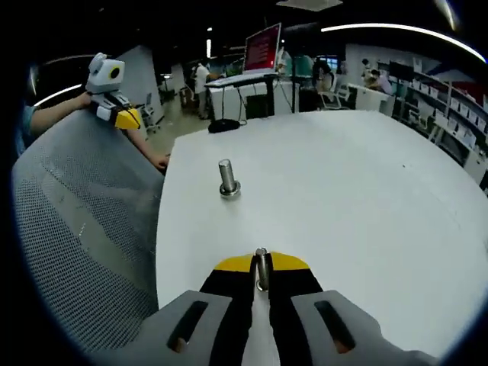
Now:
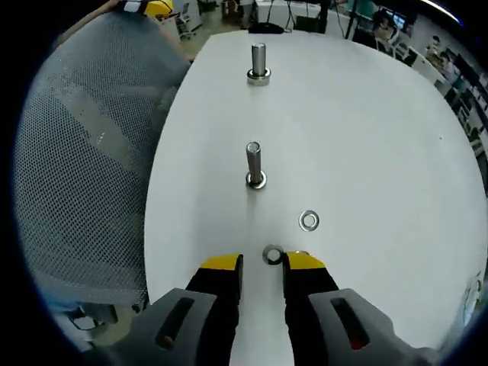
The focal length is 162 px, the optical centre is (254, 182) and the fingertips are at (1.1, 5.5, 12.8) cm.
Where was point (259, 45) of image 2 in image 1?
[225, 162]
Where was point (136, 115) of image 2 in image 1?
[118, 216]
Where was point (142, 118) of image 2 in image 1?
[123, 220]
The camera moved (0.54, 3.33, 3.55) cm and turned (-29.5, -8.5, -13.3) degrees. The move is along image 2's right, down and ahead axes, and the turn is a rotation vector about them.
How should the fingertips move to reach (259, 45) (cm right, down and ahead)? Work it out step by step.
In image 1: (225, 162)
Lens distortion: too large to triangulate
Estimated depth: about 15.8 cm
Right of the camera: about 0.7 cm
Down from the camera: about -18.5 cm
Offset = (right, down, depth) - fingertips = (0.7, -18.5, 15.8) - (1.1, 5.5, 12.8) = (-0.4, -24.0, 3.0) cm
If I closed now, would that point be between the fingertips? no
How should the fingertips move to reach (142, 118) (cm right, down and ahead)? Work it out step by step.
In image 1: (123, 220)
Lens distortion: too large to triangulate
Estimated depth: about 19.7 cm
Right of the camera: about -18.0 cm
Down from the camera: about -10.3 cm
Offset = (right, down, depth) - fingertips = (-18.0, -10.3, 19.7) - (1.1, 5.5, 12.8) = (-19.1, -15.8, 6.9) cm
If I closed now, would that point be between the fingertips? no
